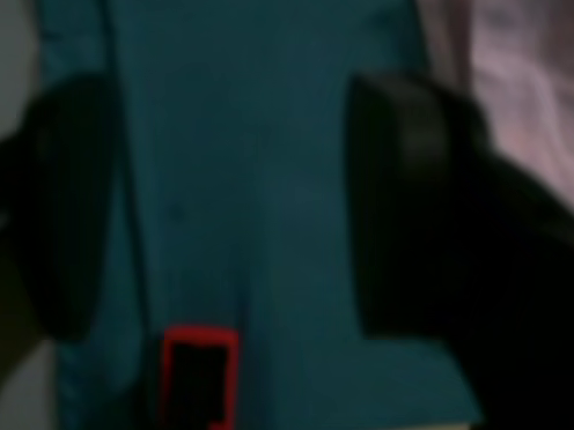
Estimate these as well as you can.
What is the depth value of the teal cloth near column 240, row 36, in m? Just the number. 0.239
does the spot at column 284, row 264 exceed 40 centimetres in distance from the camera no
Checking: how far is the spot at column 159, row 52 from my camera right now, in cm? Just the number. 24.2
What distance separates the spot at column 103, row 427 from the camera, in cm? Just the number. 25.4
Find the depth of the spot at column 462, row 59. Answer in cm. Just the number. 22.9
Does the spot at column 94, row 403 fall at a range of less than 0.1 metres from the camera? no
